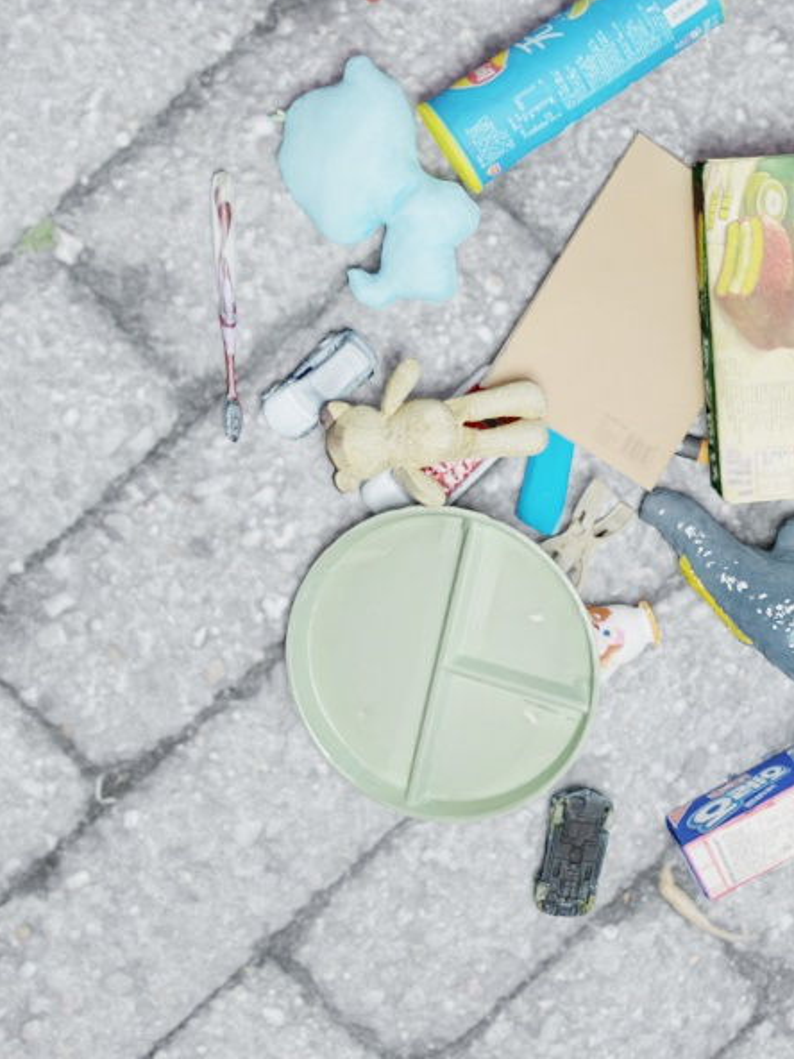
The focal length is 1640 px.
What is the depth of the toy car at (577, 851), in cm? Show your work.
Edges: (584, 786), (560, 917)
Real span ~ 10.0 cm
Span in pixels = sqrt((584 - 560)**2 + (917 - 786)**2) = 133 px
Distance = focal length * real span / span in pixels = 1640 * 10.0 / 133 = 123.3 cm
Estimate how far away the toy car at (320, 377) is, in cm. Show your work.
Edges: (271, 429), (368, 340)
Real span ~ 9.1 cm
Span in pixels = sqrt((368 - 271)**2 + (429 - 340)**2) = 132 px
Distance = focal length * real span / span in pixels = 1640 * 9.1 / 132 = 113.1 cm
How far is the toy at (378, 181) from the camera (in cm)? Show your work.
Edges: (312, 90), (448, 299)
Real span ~ 16.8 cm
Span in pixels = sqrt((448 - 312)**2 + (299 - 90)**2) = 249 px
Distance = focal length * real span / span in pixels = 1640 * 16.8 / 249 = 110.7 cm
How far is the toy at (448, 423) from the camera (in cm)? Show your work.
Edges: (325, 409), (545, 448)
Real span ~ 15.4 cm
Span in pixels = sqrt((545 - 325)**2 + (448 - 409)**2) = 223 px
Distance = focal length * real span / span in pixels = 1640 * 15.4 / 223 = 113.3 cm
